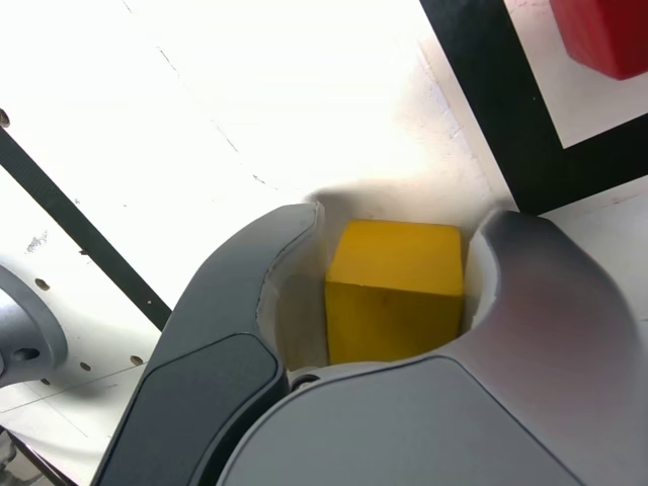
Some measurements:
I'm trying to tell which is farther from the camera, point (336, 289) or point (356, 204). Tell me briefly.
That would be point (356, 204).
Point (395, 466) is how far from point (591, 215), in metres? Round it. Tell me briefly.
Approximately 0.12 metres.
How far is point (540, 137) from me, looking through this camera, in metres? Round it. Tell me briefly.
The camera is 0.12 metres from point (540, 137).
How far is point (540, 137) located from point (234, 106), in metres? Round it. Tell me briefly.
Somewhere around 0.10 metres.
